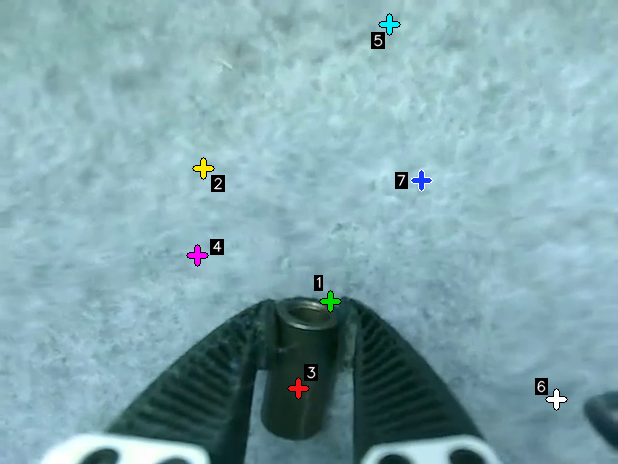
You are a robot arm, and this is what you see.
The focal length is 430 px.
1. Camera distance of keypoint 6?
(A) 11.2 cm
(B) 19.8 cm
(A) 11.2 cm
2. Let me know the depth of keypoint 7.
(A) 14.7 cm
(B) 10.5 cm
(B) 10.5 cm
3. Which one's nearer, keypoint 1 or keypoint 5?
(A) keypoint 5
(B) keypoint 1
(A) keypoint 5
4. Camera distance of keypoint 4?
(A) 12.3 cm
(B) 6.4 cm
(A) 12.3 cm
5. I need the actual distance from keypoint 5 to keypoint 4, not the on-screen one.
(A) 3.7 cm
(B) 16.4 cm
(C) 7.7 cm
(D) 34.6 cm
(C) 7.7 cm
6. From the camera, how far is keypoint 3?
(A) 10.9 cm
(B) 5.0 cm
(A) 10.9 cm
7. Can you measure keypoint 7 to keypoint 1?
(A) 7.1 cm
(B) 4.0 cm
(B) 4.0 cm
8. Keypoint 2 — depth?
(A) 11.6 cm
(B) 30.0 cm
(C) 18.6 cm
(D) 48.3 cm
(A) 11.6 cm
